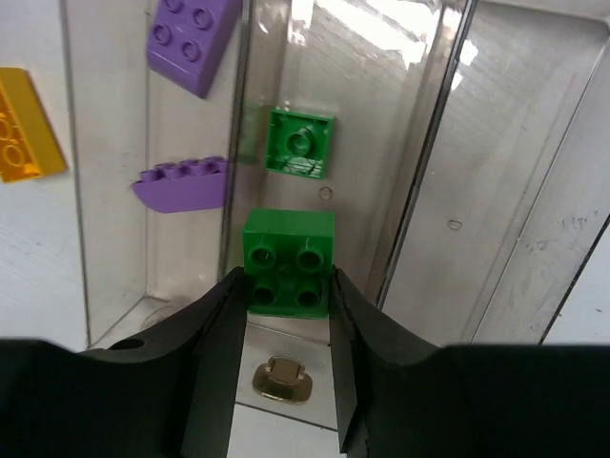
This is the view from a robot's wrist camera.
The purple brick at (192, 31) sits 12.9 cm from the gripper's fingertips.
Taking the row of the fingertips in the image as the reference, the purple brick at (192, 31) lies above it.
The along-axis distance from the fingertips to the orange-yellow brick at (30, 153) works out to 9.6 cm.
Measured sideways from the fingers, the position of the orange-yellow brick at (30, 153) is 16.0 cm to the left.
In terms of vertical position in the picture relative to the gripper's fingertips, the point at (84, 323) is further down.
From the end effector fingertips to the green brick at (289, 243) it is 1.8 cm.
